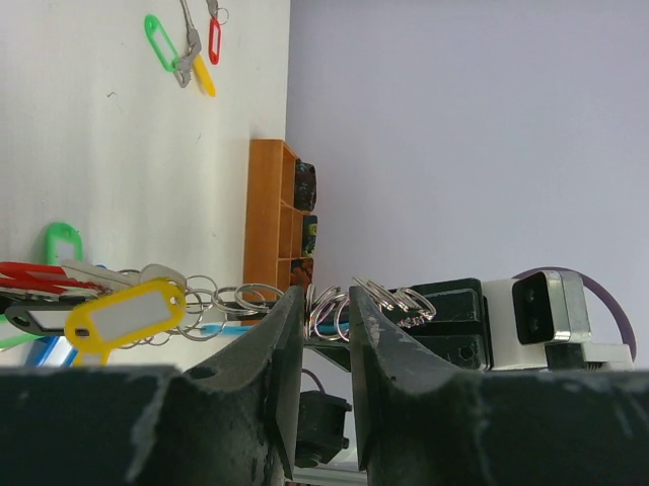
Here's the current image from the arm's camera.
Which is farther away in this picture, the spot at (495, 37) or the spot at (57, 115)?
spot at (495, 37)
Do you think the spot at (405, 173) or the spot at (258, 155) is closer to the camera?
spot at (258, 155)
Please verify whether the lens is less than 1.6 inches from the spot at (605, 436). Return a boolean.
True
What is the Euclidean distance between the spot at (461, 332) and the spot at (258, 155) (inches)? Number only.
15.9
